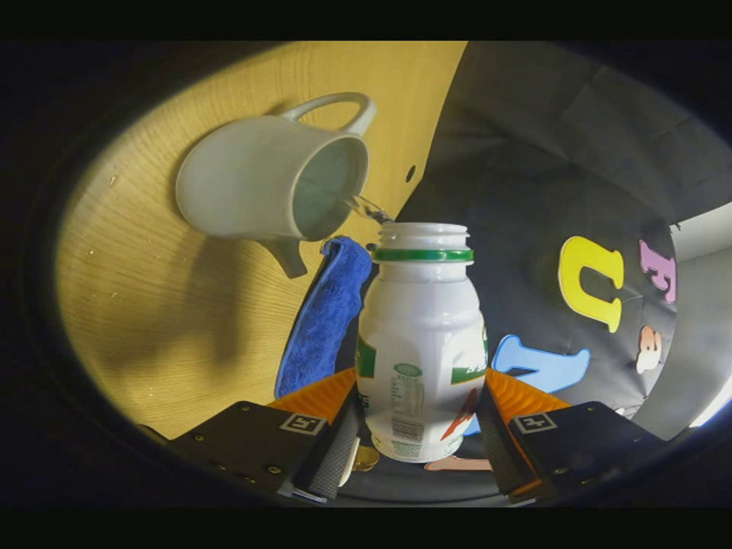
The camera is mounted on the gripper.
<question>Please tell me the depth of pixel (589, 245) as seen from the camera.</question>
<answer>34.1 centimeters or so.</answer>
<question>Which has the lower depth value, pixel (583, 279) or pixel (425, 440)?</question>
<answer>Pixel (425, 440) is closest.</answer>
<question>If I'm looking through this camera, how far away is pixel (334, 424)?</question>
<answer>Its depth is about 7.3 centimeters.</answer>
